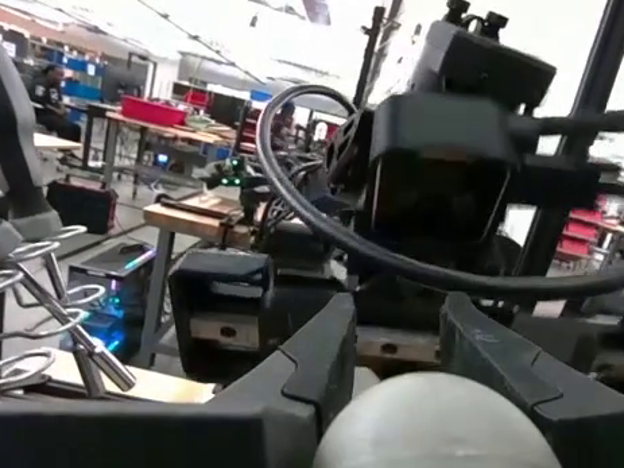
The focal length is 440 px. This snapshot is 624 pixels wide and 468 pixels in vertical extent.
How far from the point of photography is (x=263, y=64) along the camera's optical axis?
488.5cm

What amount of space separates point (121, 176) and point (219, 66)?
1633mm

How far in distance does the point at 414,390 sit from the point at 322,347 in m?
0.019

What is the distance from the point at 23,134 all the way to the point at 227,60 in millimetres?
5041

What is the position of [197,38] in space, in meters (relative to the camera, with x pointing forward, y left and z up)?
(4.813, 1.199, 2.078)

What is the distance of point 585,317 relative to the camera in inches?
5.50

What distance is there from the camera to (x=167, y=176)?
16.986 ft

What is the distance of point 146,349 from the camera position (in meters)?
2.044

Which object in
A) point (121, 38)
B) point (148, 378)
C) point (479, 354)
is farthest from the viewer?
point (121, 38)

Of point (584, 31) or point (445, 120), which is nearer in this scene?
point (445, 120)

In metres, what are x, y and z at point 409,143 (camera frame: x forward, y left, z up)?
(0.142, -0.032, 0.030)

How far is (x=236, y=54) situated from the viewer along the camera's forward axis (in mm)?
4859

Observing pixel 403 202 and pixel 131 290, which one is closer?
pixel 403 202

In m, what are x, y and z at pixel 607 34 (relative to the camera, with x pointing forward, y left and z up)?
(0.508, -0.370, 0.251)

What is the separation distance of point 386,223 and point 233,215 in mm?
1881

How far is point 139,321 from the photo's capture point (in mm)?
2204

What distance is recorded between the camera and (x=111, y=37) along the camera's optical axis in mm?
4742

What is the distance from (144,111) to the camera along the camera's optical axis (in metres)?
4.620

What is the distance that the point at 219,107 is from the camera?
16.363ft

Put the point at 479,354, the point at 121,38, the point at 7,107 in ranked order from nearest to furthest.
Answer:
the point at 479,354
the point at 7,107
the point at 121,38

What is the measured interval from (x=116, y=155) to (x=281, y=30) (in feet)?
7.295

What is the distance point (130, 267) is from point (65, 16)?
151.80 inches

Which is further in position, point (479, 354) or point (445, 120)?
point (445, 120)
